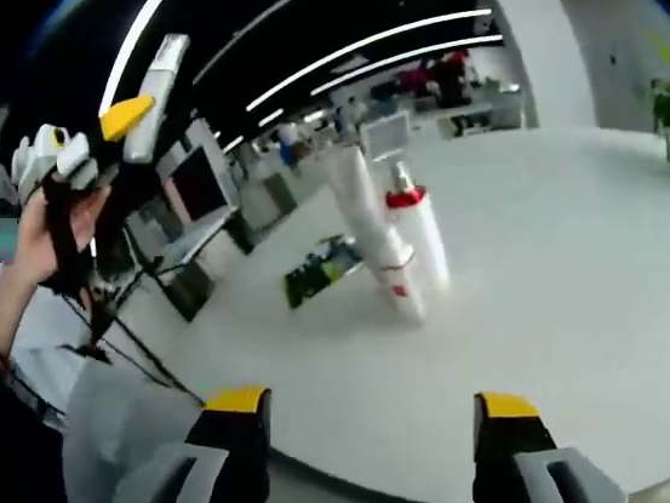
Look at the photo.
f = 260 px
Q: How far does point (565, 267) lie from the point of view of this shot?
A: 21.1 cm
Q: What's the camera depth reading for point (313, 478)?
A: 16.2 cm
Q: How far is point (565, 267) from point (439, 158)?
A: 64.0 cm
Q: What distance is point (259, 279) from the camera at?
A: 55.2 cm
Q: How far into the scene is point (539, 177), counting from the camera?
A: 40.0 cm
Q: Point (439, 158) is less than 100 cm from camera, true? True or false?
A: true
